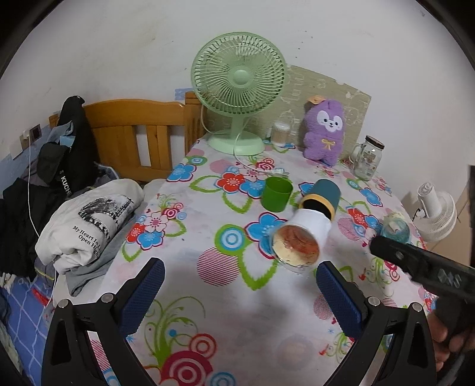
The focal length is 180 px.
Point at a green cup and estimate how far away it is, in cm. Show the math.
Pixel: (269, 200)
Edges: (271, 211), (281, 177)
Span in the image = √((281 - 271)² + (211 - 177)²) = 35 px
Actual span ≈ 6.8 cm
Depth = focal length × actual span / span in the image = 180 × 6.8 / 35 = 35.0 cm
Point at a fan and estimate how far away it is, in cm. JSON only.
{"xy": [238, 71], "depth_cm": 30.5}
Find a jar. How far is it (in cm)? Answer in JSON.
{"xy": [367, 161], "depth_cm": 47.1}
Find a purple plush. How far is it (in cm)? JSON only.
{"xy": [324, 119], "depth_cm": 47.6}
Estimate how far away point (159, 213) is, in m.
0.291
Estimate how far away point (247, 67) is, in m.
0.303
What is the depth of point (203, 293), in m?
0.205
